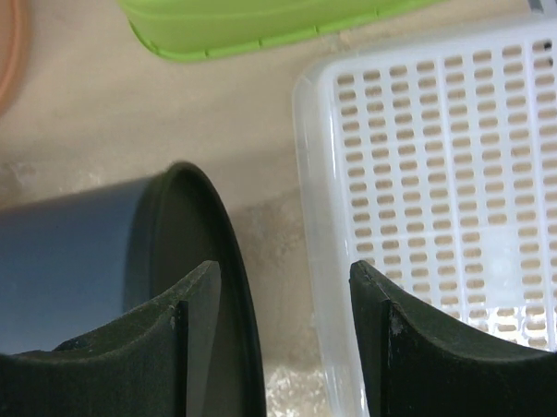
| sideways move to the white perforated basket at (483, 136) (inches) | 5 to the right |
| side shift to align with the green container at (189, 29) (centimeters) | 8 to the left |
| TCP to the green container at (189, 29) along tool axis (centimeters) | 25 |
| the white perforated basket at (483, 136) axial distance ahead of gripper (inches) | 4 |
